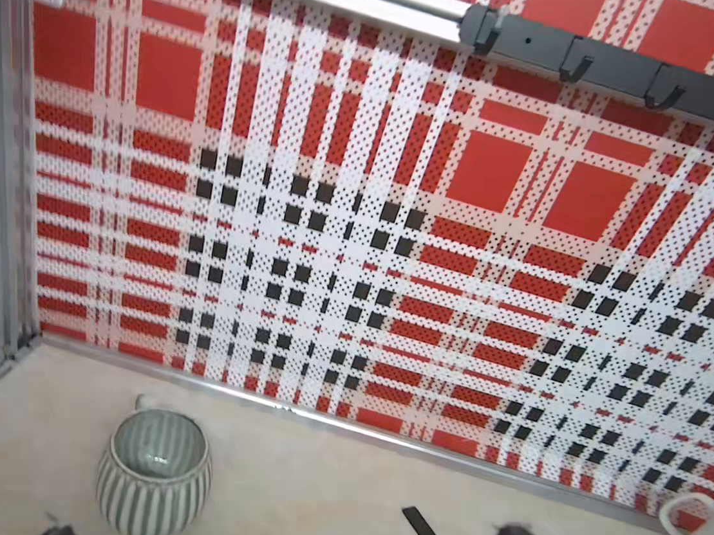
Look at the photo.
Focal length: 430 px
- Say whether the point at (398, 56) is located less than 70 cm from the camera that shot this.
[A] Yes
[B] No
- A
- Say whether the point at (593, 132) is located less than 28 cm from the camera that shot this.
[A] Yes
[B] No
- B
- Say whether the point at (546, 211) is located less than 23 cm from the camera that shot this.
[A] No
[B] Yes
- A
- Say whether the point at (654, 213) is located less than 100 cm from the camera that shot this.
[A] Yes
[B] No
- A
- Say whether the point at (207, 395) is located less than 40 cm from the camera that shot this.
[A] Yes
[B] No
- B
